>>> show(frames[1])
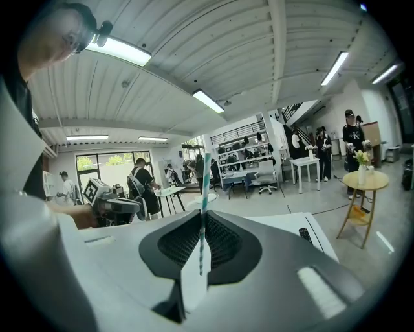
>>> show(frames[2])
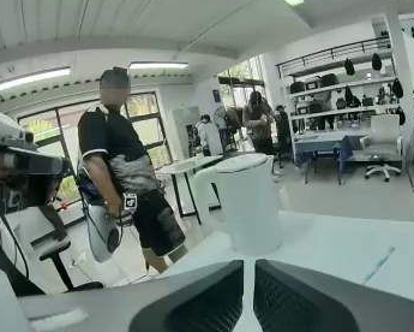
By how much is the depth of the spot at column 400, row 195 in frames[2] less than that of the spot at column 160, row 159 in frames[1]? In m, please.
3.75
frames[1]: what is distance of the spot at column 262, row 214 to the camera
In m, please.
1.65
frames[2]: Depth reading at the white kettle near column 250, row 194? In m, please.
0.39
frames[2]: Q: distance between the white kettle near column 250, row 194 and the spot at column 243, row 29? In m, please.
3.78
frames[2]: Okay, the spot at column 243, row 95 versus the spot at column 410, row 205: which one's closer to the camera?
spot at column 410, row 205
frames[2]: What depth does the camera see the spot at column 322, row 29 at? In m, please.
2.53
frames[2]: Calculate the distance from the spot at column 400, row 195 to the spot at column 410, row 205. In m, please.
0.23
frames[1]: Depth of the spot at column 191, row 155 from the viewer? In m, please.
5.47
